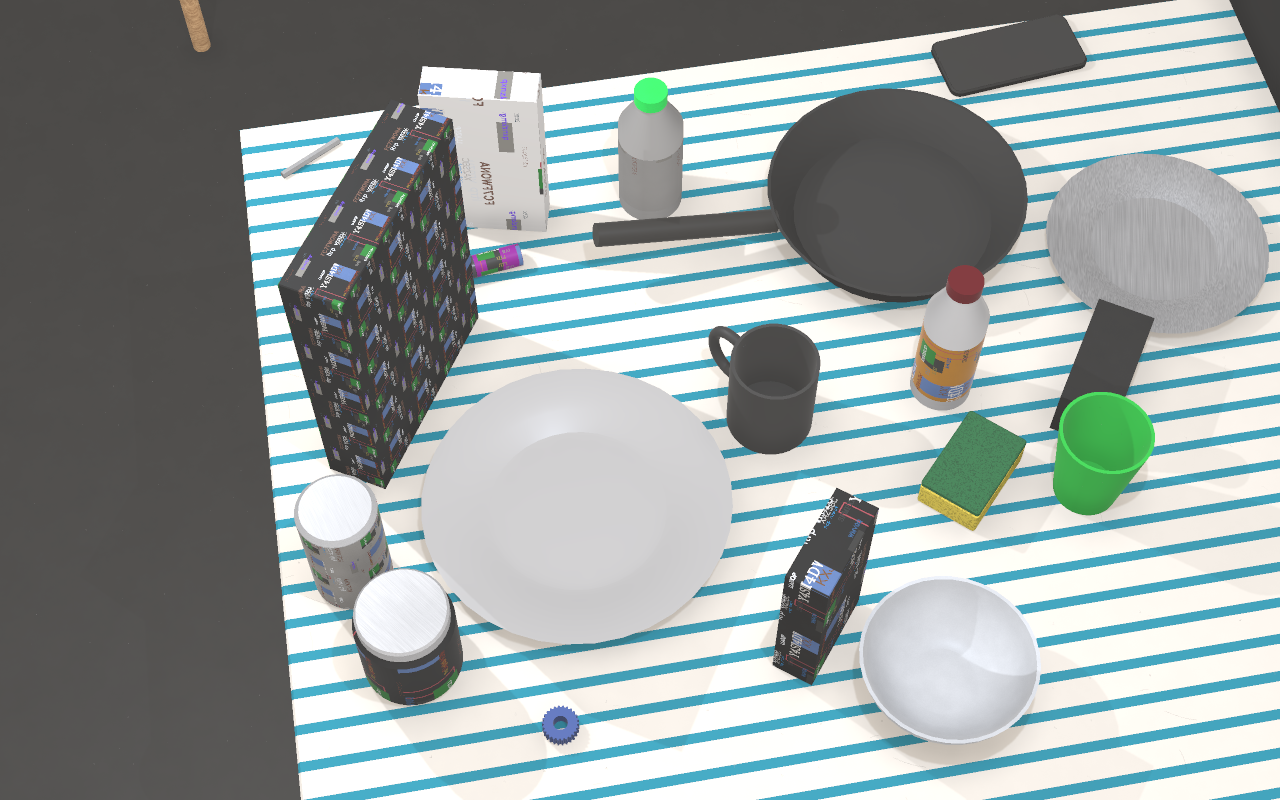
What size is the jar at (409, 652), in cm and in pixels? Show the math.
Physical span ≈ 11.4 cm
Edges: (393, 570), (419, 703)
Span in pixels = √((419 - 393)² + (703 - 570)²) = 136 px
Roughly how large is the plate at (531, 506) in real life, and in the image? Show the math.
Physical span ≈ 26.5 cm
Edges: (421, 506), (732, 506)
Span in pixels = 732 - 421 = 311 px
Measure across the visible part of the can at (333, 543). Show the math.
Physical span ≈ 6.4 cm
Edges: (305, 553), (382, 527)
Span in pixels = √((382 - 305)² + (553 - 527)²) = 81 px
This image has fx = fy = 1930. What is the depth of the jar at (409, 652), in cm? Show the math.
Depth = focal length × physical span / span in pixels = 1930 × 11.4 / 136 = 161.8 cm
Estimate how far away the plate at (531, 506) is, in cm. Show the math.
Depth = focal length × physical span / span in pixels = 1930 × 26.5 / 311 = 164.5 cm
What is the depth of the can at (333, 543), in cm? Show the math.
Depth = focal length × physical span / span in pixels = 1930 × 6.4 / 81 = 152.5 cm
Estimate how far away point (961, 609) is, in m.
1.588
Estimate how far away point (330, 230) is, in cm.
146.6
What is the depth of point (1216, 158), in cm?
185.9
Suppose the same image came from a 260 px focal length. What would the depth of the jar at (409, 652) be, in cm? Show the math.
Depth = focal length × physical span / span in pixels = 260 × 11.4 / 136 = 21.8 cm
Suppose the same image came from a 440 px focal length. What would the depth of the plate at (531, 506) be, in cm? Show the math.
Depth = focal length × physical span / span in pixels = 440 × 26.5 / 311 = 37.5 cm
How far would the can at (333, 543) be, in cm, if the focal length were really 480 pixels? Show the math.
Depth = focal length × physical span / span in pixels = 480 × 6.4 / 81 = 37.9 cm
